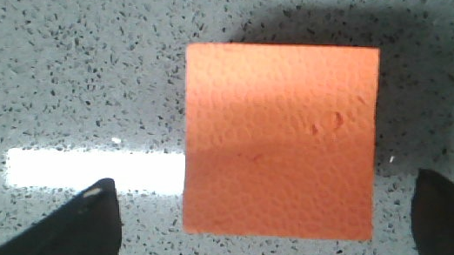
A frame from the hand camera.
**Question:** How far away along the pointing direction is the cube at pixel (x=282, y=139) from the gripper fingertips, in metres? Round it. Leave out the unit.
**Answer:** 0.02

